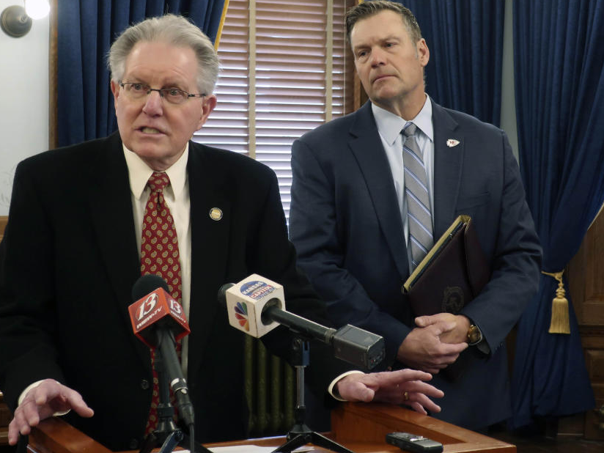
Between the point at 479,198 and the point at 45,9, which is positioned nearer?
the point at 479,198

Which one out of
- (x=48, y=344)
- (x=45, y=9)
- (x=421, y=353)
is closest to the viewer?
(x=48, y=344)

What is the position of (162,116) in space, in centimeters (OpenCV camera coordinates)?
(-29, -23, 159)

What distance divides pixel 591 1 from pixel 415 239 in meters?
2.36

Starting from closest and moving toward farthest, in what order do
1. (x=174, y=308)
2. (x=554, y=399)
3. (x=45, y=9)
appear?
(x=174, y=308), (x=45, y=9), (x=554, y=399)

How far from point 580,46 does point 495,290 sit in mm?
2282

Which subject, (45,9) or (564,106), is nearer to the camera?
(45,9)

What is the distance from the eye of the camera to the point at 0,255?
1.55m

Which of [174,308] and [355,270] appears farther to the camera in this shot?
[355,270]

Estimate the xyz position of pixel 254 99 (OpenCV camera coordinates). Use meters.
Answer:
(-0.24, -0.65, 3.96)

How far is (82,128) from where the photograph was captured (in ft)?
11.2

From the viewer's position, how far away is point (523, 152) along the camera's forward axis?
4.09m

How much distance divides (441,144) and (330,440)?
119 cm

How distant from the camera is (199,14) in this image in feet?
11.7

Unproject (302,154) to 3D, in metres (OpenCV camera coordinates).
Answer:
(0.00, -0.21, 2.25)

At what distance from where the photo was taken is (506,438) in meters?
4.01

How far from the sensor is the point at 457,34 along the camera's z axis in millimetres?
4013

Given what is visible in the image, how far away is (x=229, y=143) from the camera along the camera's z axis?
394 cm

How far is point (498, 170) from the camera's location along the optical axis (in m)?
2.25

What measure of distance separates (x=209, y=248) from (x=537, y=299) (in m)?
2.79

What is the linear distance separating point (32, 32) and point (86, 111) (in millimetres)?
431

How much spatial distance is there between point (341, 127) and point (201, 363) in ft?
3.12

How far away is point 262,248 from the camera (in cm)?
172
